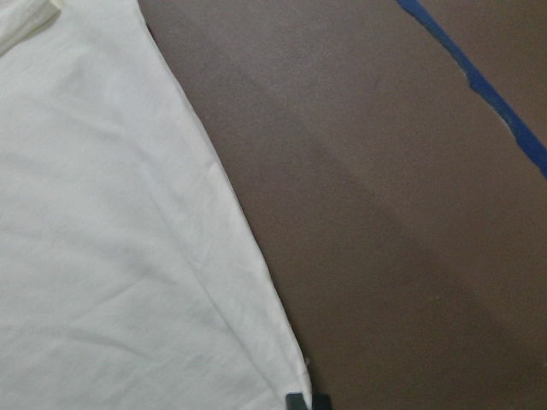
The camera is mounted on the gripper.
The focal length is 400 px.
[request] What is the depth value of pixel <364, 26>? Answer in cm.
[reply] 24.3 cm
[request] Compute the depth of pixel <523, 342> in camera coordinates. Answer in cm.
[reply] 19.7 cm
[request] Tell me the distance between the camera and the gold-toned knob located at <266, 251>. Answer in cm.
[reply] I can't tell, because I don't see any gold-toned knob.
